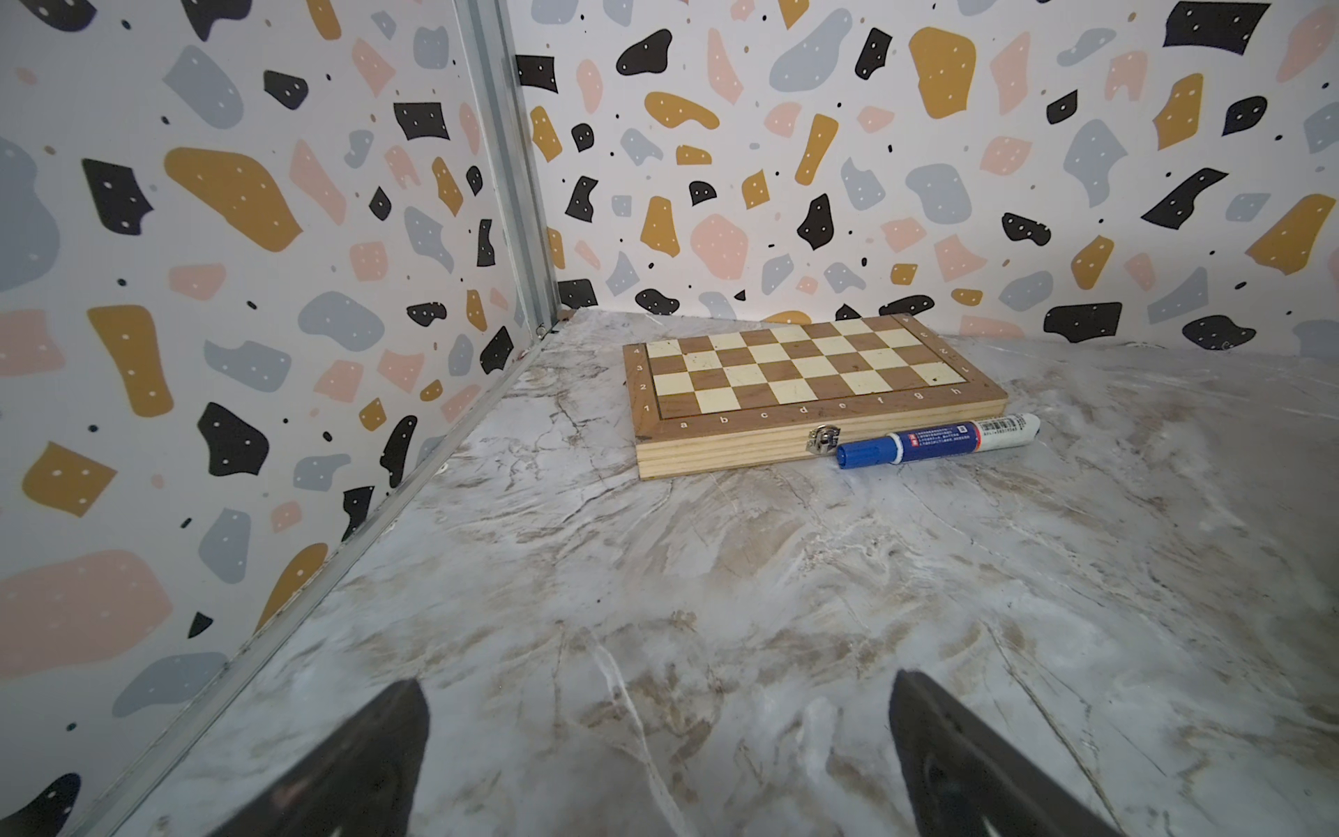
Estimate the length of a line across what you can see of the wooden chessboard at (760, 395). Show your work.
Physical size: about 23.8 cm
Edge pixels: (632, 412), (976, 368)
Size in the image = sqrt((976 - 632)^2 + (412 - 368)^2) = 347 px
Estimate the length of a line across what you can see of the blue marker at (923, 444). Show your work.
Physical size: about 13.0 cm
Edge pixels: (837, 458), (1039, 426)
Size in the image = sqrt((1039 - 837)^2 + (458 - 426)^2) = 205 px
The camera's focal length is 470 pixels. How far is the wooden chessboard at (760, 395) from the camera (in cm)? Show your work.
Distance = focal length * physical size / size in the image = 470 * 23.8 / 347 = 32.2 cm
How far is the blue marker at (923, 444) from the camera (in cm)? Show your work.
Distance = focal length * physical size / size in the image = 470 * 13.0 / 205 = 29.8 cm
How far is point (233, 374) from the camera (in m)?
0.264
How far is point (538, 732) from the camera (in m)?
0.193
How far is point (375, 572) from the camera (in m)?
0.259
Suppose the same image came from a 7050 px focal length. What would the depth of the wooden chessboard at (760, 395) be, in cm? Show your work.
Distance = focal length * physical size / size in the image = 7050 * 23.8 / 347 = 483.5 cm
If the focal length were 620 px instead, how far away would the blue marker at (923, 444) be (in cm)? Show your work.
Distance = focal length * physical size / size in the image = 620 * 13.0 / 205 = 39.3 cm
